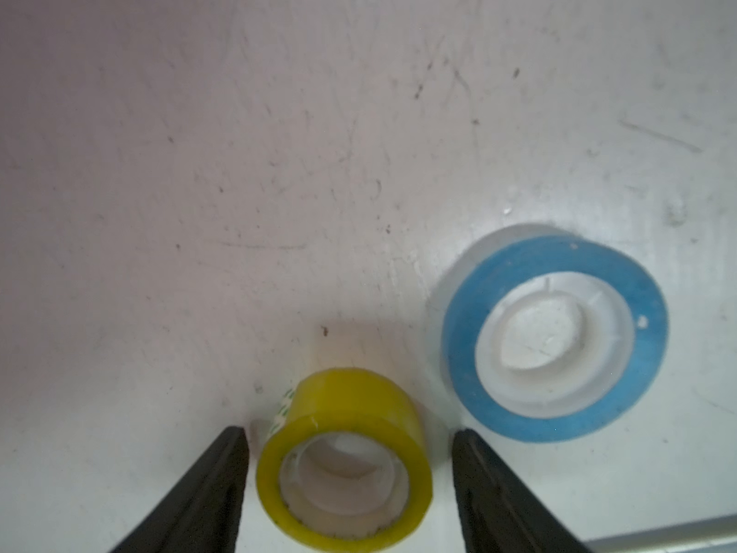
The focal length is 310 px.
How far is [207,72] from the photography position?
0.233 feet

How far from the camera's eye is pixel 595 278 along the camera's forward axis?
7.9 cm

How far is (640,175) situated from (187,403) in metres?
0.140

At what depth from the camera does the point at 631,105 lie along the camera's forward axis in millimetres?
74

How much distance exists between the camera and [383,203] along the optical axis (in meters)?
0.080

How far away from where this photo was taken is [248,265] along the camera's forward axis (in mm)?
84

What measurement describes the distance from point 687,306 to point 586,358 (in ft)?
0.096

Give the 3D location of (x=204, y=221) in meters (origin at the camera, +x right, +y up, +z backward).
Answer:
(-0.045, 0.014, -0.081)

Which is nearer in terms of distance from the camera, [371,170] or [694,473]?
[371,170]

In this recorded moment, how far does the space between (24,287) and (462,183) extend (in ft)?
0.421

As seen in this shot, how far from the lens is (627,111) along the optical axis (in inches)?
2.91

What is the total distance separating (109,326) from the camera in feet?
0.294

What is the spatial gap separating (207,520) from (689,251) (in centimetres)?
13.4

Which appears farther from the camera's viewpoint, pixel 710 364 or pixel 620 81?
pixel 710 364

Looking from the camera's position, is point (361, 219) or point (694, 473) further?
point (694, 473)

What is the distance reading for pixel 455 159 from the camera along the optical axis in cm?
7.7

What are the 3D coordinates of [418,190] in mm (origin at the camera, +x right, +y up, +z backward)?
(13, 20, -79)
